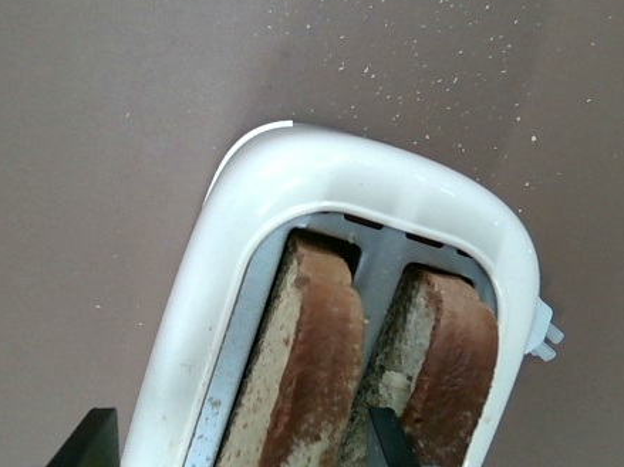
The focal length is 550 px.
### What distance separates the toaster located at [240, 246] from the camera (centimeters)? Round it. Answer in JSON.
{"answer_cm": 18}

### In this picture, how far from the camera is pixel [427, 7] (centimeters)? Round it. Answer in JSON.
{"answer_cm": 33}

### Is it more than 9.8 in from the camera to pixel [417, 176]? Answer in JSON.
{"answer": false}

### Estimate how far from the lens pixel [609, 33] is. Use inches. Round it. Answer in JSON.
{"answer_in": 13}

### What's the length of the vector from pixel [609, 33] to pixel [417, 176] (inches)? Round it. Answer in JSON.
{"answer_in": 9}

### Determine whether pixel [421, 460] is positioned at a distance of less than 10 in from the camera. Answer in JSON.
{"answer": true}

